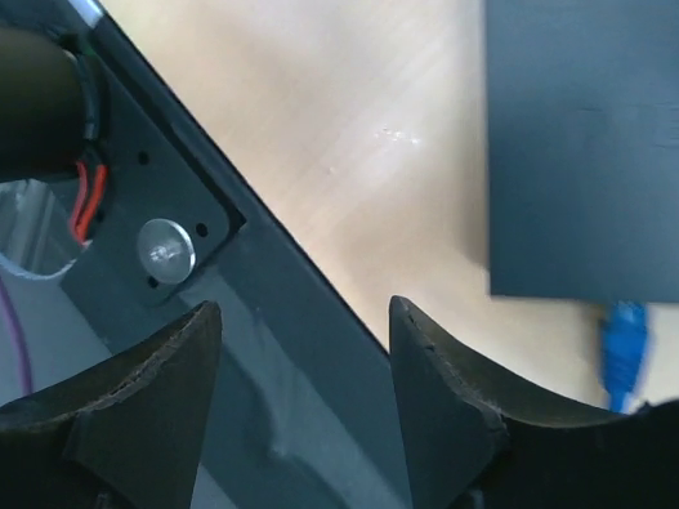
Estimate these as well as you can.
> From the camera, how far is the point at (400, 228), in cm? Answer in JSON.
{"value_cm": 18.9}
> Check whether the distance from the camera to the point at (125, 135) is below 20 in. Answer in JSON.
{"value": true}
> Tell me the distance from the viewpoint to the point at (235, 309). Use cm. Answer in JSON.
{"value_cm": 22.5}
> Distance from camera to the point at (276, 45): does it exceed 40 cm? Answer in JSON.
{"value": false}
